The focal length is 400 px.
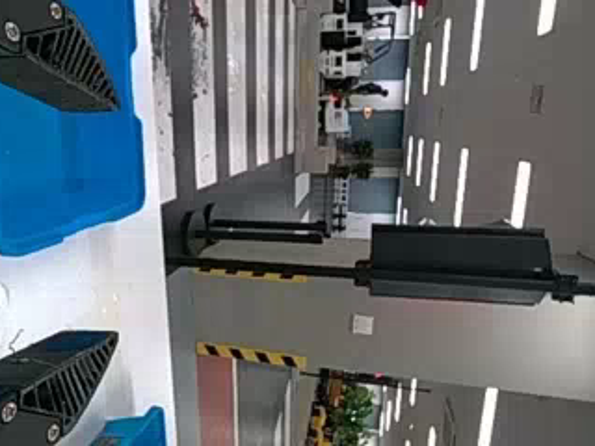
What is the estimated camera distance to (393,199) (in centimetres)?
1266.4

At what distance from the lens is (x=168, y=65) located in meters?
2.254

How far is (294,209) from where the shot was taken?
699.8 centimetres

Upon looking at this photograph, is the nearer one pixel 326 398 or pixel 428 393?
pixel 428 393

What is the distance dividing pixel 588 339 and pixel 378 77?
1042.1cm

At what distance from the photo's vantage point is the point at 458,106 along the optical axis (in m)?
6.896

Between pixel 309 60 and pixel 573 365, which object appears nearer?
pixel 573 365

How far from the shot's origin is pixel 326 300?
8.626 feet

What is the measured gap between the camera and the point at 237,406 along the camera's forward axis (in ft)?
13.011

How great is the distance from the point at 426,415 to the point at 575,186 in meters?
5.264

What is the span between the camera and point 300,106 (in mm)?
7011

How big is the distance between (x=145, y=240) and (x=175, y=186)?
1.857 m

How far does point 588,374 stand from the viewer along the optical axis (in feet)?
8.081

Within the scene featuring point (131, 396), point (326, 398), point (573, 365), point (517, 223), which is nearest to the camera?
point (131, 396)

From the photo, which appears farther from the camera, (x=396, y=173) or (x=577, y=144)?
(x=396, y=173)

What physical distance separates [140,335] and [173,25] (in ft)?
7.121

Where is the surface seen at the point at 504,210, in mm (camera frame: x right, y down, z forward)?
(2255, -133, 4598)

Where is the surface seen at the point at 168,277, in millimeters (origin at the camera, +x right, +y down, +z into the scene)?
(-787, 334, 2387)

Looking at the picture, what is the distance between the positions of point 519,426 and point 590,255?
1853 mm

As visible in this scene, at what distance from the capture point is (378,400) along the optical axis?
9.869m

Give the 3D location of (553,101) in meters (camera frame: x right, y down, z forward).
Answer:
(2.193, -1.054, 3.643)

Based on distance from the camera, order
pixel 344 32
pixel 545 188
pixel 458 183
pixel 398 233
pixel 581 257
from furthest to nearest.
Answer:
pixel 344 32
pixel 458 183
pixel 545 188
pixel 581 257
pixel 398 233

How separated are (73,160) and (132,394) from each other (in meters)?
0.404
